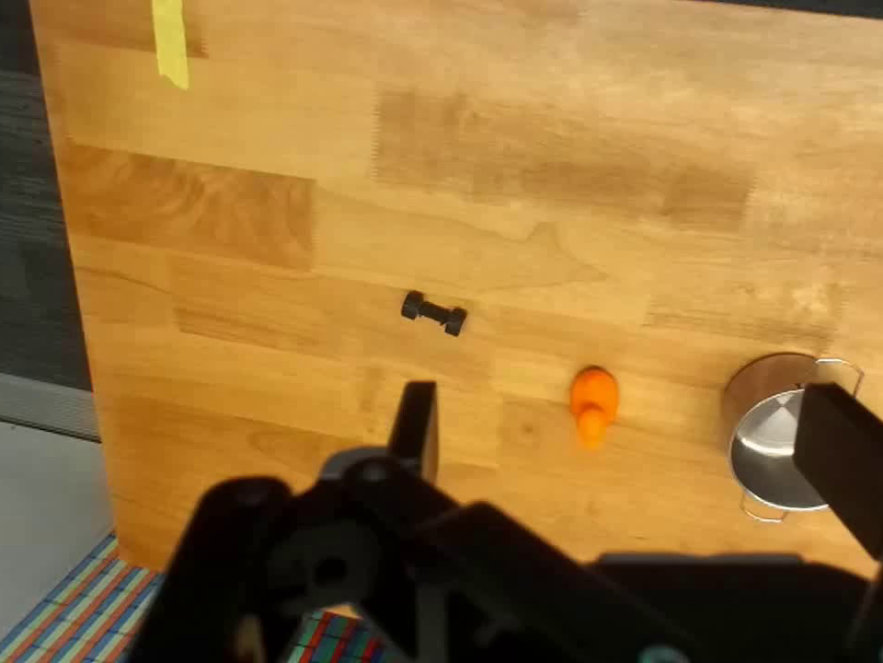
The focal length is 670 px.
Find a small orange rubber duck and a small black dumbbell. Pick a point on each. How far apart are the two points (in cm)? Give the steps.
Small orange rubber duck: at (592, 389), depth ≈ 51.9 cm
Small black dumbbell: at (417, 307), depth ≈ 53.4 cm
Gap across the image ≈ 15.1 cm
Depth gap = 53.4 − 51.9 = 1.5 cm
Distance = √(gap across the image² + depth gap²) = √(15.1² + 1.5²) = 15.2 cm
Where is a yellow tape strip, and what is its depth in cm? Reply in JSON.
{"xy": [176, 40], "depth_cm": 50.1}
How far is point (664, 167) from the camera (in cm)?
46.7
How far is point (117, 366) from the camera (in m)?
0.639
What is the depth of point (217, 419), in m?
0.640
